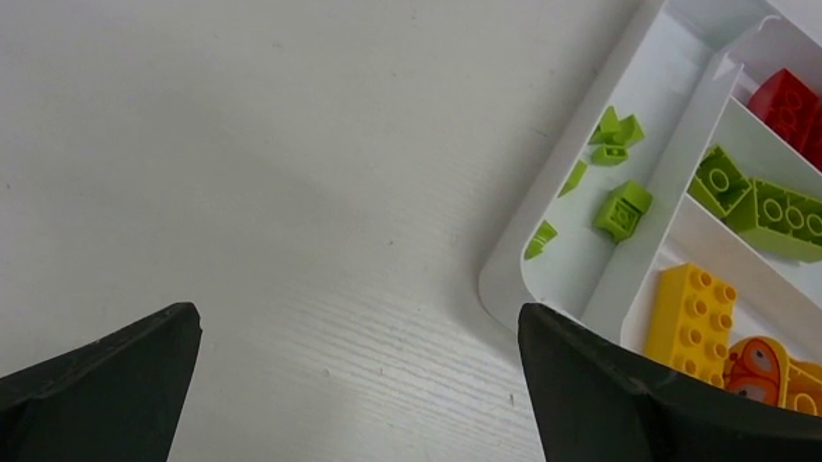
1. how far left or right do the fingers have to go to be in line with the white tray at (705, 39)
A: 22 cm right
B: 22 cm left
A: 22 cm right
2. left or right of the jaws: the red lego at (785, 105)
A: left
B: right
B: right
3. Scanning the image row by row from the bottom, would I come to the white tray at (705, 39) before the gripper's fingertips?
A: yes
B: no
B: no
